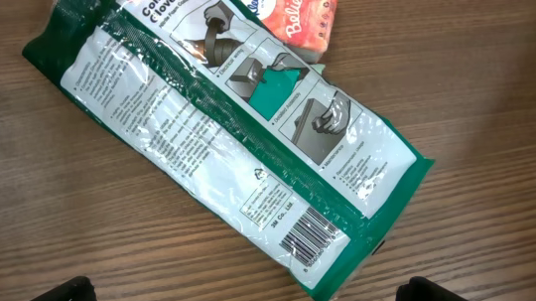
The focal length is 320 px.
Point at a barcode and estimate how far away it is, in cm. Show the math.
Location: (309, 237)
Opposite edges: (294, 257), (324, 219)
Apparent span = √((324 - 294)² + (257 - 219)²) = 48 px
True span ≈ 3.5 cm
Depth = focal length × true span / apparent span = 320 × 3.5 / 48 = 23.3 cm
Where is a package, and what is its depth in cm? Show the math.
Location: (301, 167)
Opposite edges: (173, 178), (282, 45)
Apparent span = √((282 - 173)² + (178 - 45)²) = 172 px
True span ≈ 12.0 cm
Depth = focal length × true span / apparent span = 320 × 12.0 / 172 = 22.3 cm
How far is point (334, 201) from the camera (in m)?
0.231
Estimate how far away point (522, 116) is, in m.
0.301
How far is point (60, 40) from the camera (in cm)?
22.3
